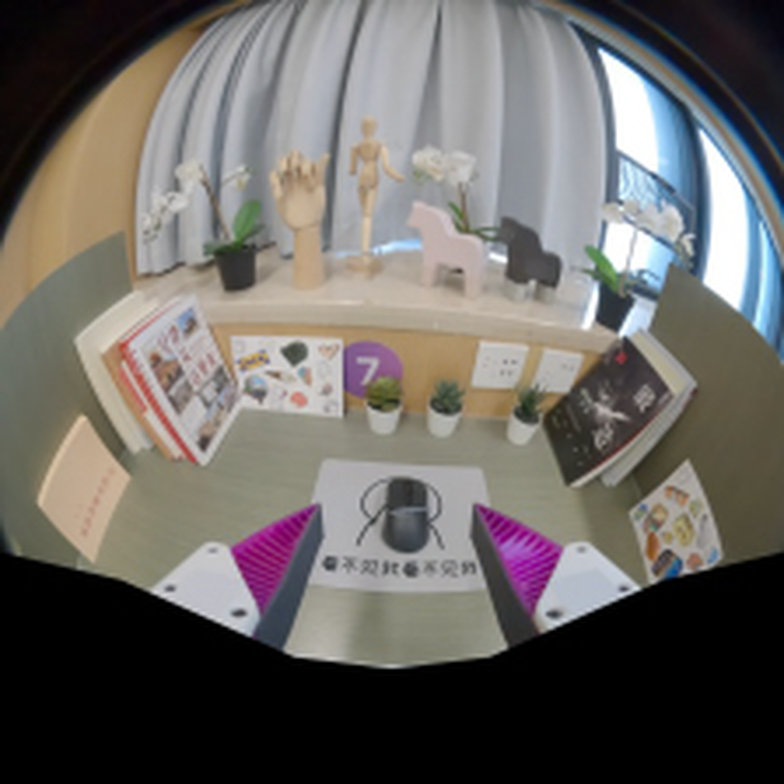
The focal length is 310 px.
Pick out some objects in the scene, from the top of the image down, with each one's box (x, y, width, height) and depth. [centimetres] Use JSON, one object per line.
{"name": "wooden mannequin figure", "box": [350, 116, 52, 157], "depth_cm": 41.3}
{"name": "white potted orchid", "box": [413, 147, 84, 95], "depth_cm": 42.6}
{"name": "wooden hand model", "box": [270, 150, 59, 137], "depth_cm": 37.9}
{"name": "white potted orchid", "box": [144, 161, 118, 129], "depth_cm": 44.3}
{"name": "pink horse figurine", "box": [406, 200, 80, 98], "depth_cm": 45.5}
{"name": "black horse figurine", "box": [497, 217, 67, 70], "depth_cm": 44.8}
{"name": "red and white book", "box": [119, 294, 119, 172], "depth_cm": 37.3}
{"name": "white sticker sheet", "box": [231, 336, 112, 80], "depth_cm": 51.1}
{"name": "black book", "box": [542, 340, 130, 146], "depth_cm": 39.6}
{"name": "small potted succulent", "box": [368, 378, 34, 56], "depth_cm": 48.1}
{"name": "small potted succulent", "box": [427, 382, 39, 56], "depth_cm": 48.6}
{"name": "small potted succulent", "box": [508, 385, 38, 59], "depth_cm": 50.5}
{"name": "white printed mat", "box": [308, 458, 182, 134], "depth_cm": 34.6}
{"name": "black computer mouse", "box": [382, 476, 48, 77], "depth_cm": 35.3}

